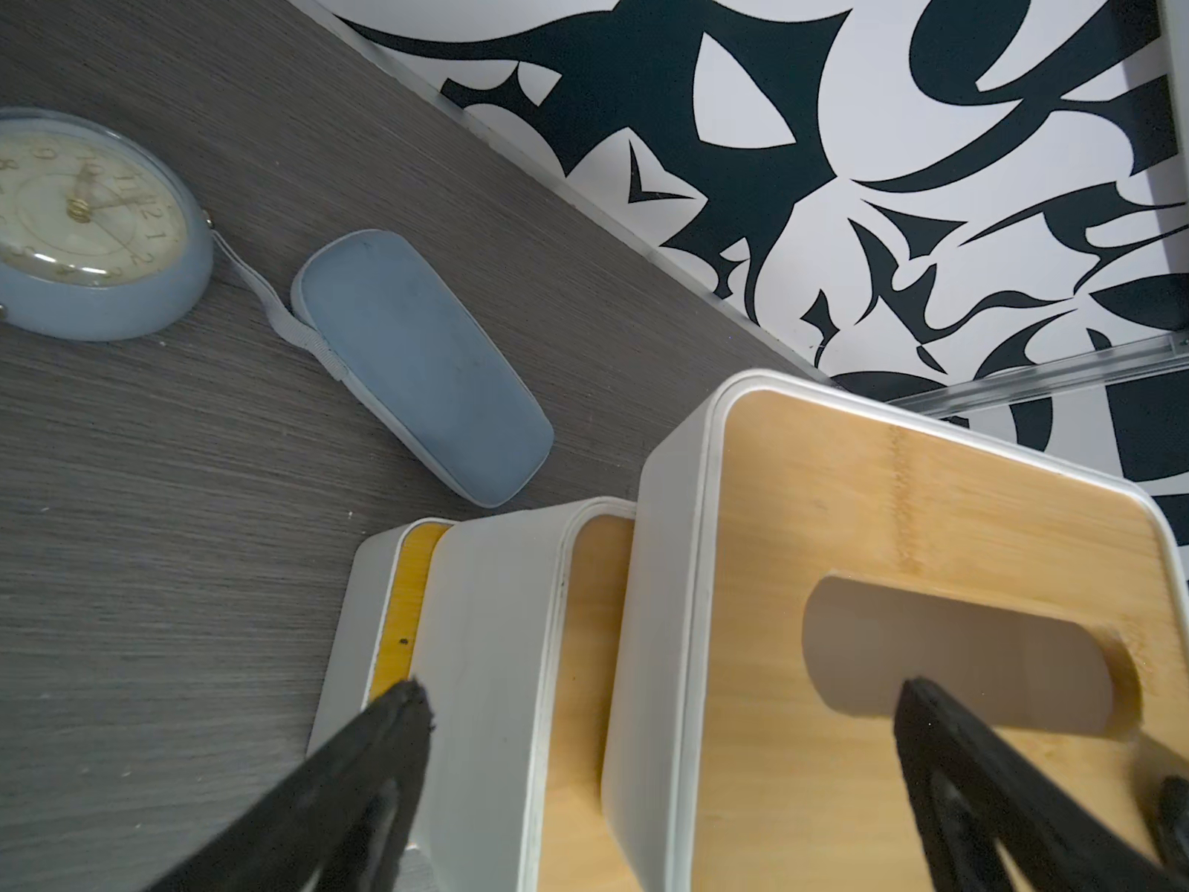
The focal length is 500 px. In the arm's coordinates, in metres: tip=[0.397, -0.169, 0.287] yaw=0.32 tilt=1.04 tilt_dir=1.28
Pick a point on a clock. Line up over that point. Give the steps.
Clock: pixel (67, 224)
Spot straight below the gripper: (363, 650)
Offset right in the picture: about -0.128 m
Offset up in the picture: about 0.156 m
Picture right, in the arm's axes = (cos(yaw), sin(yaw)) = (cos(0.32), sin(0.32)) = (0.949, 0.315)
Picture up, in the arm's axes = (-sin(yaw), cos(yaw)) = (-0.315, 0.949)
Move = offset right * picture right + offset up * picture up = -0.128 * (0.949, 0.315) + 0.156 * (-0.315, 0.949) = (-0.171, 0.108) m
Target = tip + move = (0.397, -0.169) + (-0.171, 0.108) = (0.226, -0.061) m
Length of the move = sqrt((-0.171)^2 + 0.108^2) = 0.202 m
Lined up already (within 0.02 m)? 0.202 >= 0.02, so no
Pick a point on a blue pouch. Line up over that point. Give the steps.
Blue pouch: pixel (422, 363)
Spot straight below the gripper: (363, 650)
Offset right in the picture: about 0.017 m
Offset up in the picture: about 0.150 m
Picture right, in the arm's axes = (cos(yaw), sin(yaw)) = (cos(0.32), sin(0.32)) = (0.949, 0.315)
Picture up, in the arm's axes = (-sin(yaw), cos(yaw)) = (-0.315, 0.949)
Move = offset right * picture right + offset up * picture up = 0.017 * (0.949, 0.315) + 0.150 * (-0.315, 0.949) = (-0.031, 0.148) m
Target = tip + move = (0.397, -0.169) + (-0.031, 0.148) = (0.366, -0.021) m
Length of the move = sqrt((-0.031)^2 + 0.148^2) = 0.151 m
Lined up already (within 0.02 m)? 0.151 >= 0.02, so no
